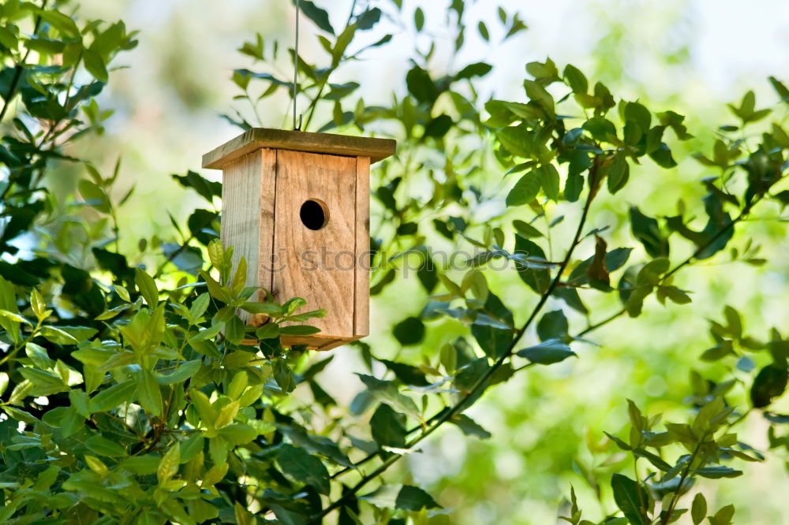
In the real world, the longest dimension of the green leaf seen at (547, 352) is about 0.2 feet.
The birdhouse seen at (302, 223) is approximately 0.7 feet in width.
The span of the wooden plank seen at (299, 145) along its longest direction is 0.7 feet.
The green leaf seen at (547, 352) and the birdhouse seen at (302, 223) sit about 0.9 feet from each other.
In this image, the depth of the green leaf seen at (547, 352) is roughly 4.5 feet.
